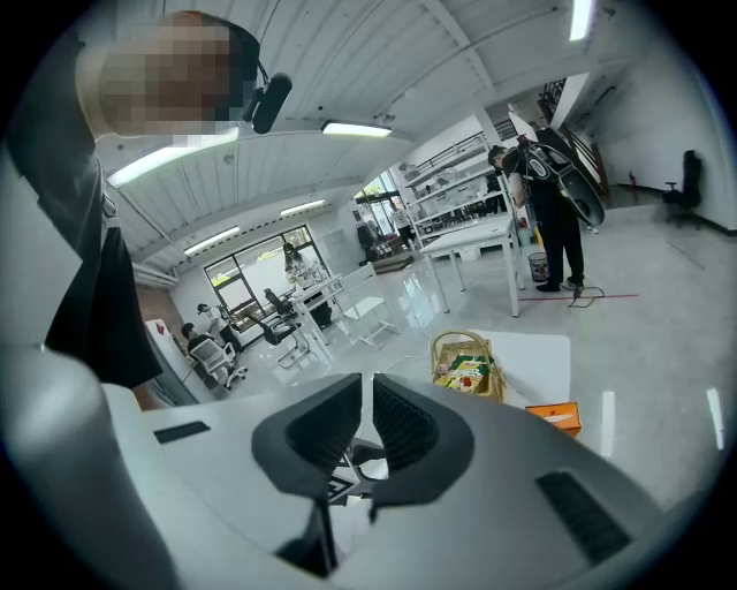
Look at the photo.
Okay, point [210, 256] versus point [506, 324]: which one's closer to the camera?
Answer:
point [506, 324]
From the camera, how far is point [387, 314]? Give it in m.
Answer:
2.48
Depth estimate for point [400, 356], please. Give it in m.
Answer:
1.53
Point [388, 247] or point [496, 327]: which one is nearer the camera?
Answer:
point [496, 327]
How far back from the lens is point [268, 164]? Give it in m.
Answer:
2.13
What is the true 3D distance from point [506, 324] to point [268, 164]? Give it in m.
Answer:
3.66
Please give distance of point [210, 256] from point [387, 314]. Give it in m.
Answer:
4.75
